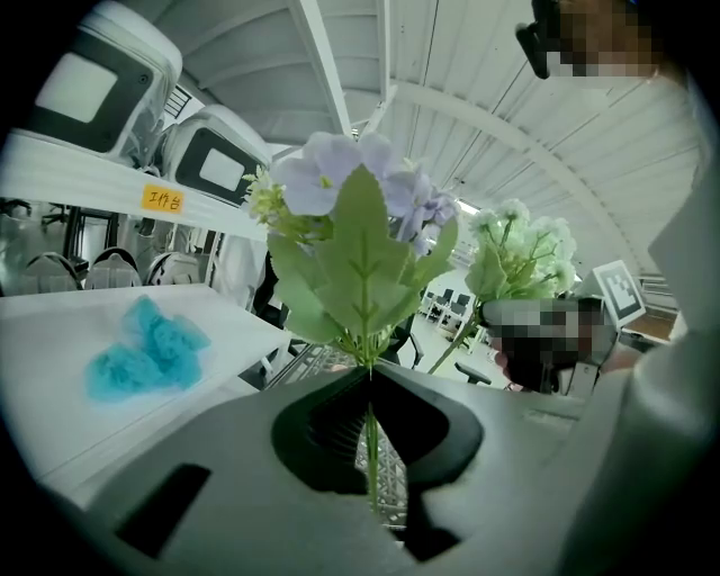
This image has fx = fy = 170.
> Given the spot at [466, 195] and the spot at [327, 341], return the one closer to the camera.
the spot at [327, 341]
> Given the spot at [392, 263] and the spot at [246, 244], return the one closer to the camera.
the spot at [392, 263]
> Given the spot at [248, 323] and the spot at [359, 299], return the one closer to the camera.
the spot at [359, 299]
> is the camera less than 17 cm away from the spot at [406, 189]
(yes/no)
yes
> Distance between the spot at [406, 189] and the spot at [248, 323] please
approx. 80.2 cm
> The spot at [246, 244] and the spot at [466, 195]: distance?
approx. 327.4 cm
